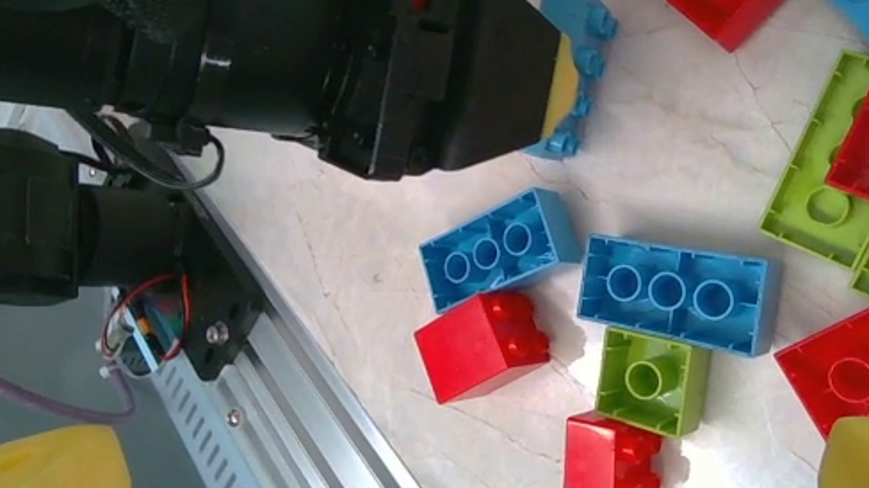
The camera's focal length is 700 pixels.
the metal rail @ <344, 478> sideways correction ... 6.0 cm to the left.
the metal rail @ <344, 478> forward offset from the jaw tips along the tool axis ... 18.4 cm.
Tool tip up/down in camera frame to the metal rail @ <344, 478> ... Down.
